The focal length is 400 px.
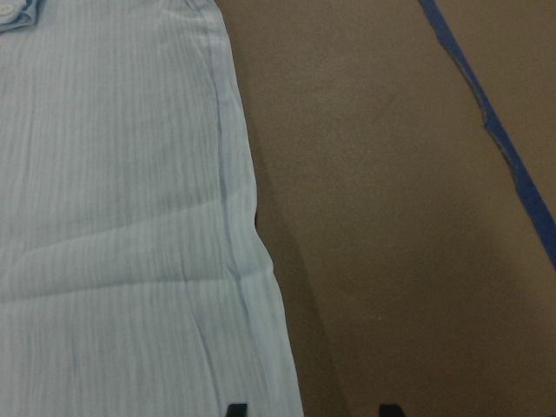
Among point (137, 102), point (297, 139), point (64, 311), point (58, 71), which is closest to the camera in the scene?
point (64, 311)

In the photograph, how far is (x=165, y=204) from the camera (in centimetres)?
21.7

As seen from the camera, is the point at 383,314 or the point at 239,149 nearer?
the point at 383,314

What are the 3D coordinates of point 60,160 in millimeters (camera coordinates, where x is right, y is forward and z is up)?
(-130, 239, 28)

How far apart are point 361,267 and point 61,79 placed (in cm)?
23.0

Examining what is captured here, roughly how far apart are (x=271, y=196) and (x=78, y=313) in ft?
0.36

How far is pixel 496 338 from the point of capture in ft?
0.56

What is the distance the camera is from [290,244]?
20.0cm

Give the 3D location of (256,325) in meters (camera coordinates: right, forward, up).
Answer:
(-0.010, 0.182, -0.054)

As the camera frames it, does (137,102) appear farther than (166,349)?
Yes

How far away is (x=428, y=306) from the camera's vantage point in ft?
0.59

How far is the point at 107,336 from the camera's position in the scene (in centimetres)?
19.0

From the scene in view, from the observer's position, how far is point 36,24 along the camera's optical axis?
29.6 centimetres

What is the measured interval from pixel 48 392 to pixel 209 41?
218 mm

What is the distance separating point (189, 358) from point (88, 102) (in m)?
0.17

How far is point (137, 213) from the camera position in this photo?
8.53 inches

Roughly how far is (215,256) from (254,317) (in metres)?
0.04

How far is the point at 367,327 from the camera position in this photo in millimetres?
179

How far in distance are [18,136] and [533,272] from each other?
0.30 meters

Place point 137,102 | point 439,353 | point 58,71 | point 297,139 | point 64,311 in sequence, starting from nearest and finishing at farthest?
point 439,353, point 64,311, point 297,139, point 137,102, point 58,71

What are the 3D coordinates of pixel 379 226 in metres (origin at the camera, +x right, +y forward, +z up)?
(0.050, 0.199, -0.009)

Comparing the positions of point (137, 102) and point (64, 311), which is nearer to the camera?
point (64, 311)

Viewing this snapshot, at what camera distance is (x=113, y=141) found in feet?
0.79
